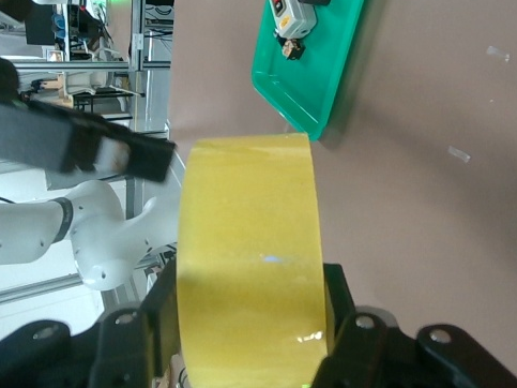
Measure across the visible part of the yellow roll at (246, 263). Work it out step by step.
Physical size ≈ 5.0 cm
Edge pixels: (178, 267), (321, 259)
Apparent size = √((321 - 178)² + (267 - 259)²) = 143 px
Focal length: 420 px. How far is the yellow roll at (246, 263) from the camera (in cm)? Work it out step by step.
Distance = focal length × physical size / apparent size = 420 × 5.0 / 143 = 14.7 cm
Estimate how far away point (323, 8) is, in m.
0.699
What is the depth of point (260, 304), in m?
0.139
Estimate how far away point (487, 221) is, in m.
0.487
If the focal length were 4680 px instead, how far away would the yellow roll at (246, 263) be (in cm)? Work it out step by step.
Distance = focal length × physical size / apparent size = 4680 × 5.0 / 143 = 163.6 cm
